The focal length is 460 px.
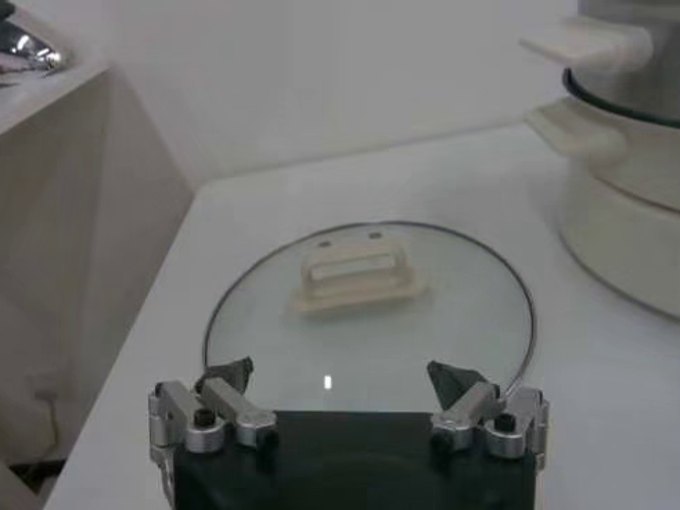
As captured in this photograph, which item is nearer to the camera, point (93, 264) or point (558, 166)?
point (558, 166)

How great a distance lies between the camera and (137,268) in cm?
80.3

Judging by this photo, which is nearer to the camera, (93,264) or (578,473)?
(578,473)

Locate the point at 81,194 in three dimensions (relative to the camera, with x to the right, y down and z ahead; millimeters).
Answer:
(-419, -97, 719)

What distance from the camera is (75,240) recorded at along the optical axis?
30.22 inches

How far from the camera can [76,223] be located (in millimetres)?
750

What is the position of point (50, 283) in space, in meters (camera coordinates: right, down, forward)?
(-0.535, 0.052, 0.818)

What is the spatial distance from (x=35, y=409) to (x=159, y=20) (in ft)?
3.027

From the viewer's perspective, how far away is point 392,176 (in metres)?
0.603

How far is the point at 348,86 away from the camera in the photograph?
0.636 meters

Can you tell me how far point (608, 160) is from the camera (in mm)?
317

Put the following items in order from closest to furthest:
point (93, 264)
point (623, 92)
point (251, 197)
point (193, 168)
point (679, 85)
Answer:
point (679, 85), point (623, 92), point (251, 197), point (193, 168), point (93, 264)

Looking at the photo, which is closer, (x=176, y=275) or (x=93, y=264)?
(x=176, y=275)

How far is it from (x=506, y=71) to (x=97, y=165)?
618 mm

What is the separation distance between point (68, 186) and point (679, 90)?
770mm

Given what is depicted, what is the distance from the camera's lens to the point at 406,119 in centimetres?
66.5

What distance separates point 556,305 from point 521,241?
0.092m

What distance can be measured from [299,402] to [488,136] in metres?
0.482

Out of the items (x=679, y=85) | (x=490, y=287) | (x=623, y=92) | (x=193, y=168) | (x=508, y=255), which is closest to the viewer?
(x=679, y=85)

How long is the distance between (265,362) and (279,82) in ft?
1.370

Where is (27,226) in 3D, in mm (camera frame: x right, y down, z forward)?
(-531, -48, 749)

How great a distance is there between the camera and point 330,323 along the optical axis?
1.304 feet

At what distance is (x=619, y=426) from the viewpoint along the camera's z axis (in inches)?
11.18
